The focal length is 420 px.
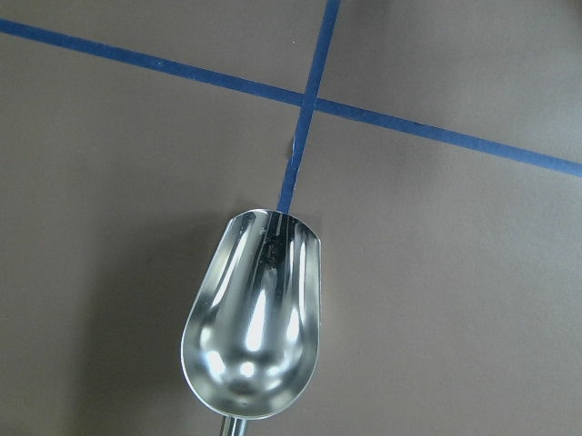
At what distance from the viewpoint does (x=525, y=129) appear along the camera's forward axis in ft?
1.12

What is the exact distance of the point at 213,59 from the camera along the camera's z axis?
1.074ft

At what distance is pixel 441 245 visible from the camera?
1.133 feet

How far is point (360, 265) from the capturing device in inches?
13.51

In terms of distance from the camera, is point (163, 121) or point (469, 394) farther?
point (469, 394)

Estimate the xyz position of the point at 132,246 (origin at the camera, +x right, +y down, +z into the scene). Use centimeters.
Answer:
(-12.6, 2.4, 33.3)

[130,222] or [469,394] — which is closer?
[130,222]

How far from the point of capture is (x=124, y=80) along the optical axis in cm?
32.5

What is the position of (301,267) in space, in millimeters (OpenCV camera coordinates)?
(7, 39, 322)

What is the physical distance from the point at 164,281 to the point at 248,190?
0.10 m

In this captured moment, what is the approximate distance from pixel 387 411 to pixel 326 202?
0.18 metres

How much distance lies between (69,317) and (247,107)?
0.717 ft

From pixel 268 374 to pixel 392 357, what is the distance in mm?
108

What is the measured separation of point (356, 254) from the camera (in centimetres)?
34.2

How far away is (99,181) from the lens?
329 millimetres

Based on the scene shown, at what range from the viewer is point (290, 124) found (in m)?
0.33

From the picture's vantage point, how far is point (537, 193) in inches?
13.65

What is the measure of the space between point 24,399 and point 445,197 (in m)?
0.38

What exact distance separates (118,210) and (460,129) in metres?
0.28

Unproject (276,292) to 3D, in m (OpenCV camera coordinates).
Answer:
(-0.011, 0.057, 0.315)
